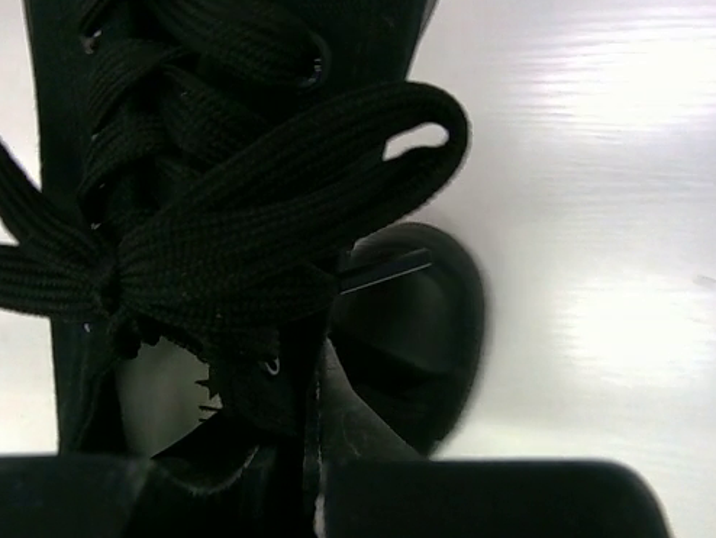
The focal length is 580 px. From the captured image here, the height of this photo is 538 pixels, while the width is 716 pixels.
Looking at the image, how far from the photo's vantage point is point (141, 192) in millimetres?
86

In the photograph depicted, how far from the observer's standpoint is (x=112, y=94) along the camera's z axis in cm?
8.4

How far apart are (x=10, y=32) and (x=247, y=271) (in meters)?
0.304

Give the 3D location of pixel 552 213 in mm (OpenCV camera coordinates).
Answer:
(85, -24, 257)

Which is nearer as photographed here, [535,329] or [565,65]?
[565,65]

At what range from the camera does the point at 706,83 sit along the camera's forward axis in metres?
0.233

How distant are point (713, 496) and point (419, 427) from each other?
0.137 meters

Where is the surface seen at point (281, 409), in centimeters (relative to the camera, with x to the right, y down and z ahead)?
(-1.2, 2.2, 9.1)

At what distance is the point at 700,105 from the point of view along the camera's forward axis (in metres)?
0.235

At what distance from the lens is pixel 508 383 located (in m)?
0.280

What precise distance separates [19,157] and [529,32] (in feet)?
0.908

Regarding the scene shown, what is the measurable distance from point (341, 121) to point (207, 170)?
21mm

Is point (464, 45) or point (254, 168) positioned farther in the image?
point (464, 45)

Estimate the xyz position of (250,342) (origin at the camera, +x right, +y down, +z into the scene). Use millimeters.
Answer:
(-17, 11, 88)

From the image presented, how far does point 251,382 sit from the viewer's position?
9.1 centimetres

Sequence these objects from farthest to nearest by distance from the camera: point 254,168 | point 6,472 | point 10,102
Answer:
point 10,102
point 254,168
point 6,472

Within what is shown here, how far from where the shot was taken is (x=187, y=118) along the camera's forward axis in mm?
83

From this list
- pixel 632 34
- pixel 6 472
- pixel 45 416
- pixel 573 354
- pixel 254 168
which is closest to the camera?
pixel 6 472

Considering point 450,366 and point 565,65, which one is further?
point 450,366

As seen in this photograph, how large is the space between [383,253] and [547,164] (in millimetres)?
81

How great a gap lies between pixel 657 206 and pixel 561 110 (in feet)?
0.186

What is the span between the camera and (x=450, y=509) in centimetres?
3.2

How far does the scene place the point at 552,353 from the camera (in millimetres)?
272
